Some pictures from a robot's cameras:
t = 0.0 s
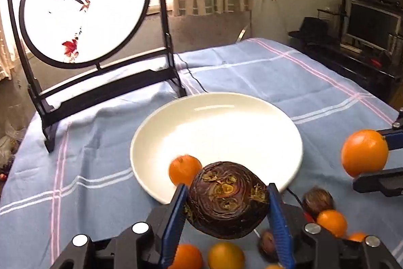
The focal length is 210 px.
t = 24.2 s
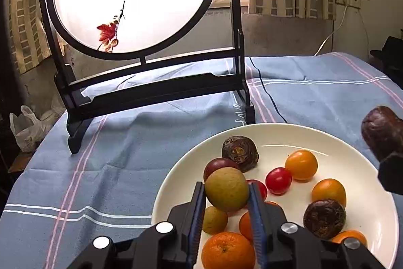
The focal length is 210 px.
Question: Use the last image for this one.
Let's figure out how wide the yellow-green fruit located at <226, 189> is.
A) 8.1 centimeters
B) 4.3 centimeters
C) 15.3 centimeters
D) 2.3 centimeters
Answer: D

